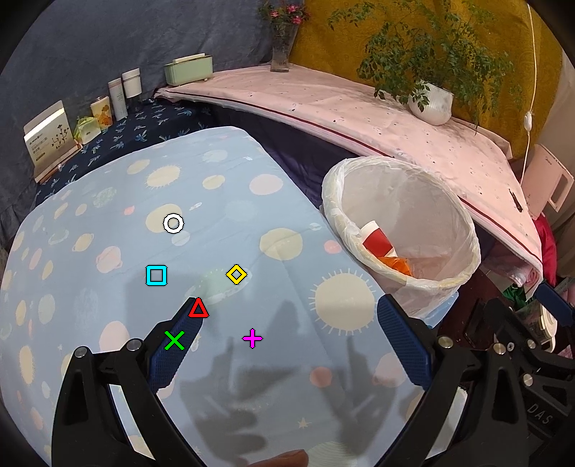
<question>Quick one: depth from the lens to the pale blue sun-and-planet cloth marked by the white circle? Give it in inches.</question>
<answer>10.0 in</answer>
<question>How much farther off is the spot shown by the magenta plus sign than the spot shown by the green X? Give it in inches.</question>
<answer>3.9 in</answer>
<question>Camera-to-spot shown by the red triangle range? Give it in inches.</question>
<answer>4.1 in</answer>
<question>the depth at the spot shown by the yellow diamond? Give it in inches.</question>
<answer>8.5 in</answer>
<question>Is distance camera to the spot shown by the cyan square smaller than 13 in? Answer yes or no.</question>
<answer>Yes</answer>
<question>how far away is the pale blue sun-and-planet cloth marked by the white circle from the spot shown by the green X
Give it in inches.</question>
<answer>8.3 in</answer>
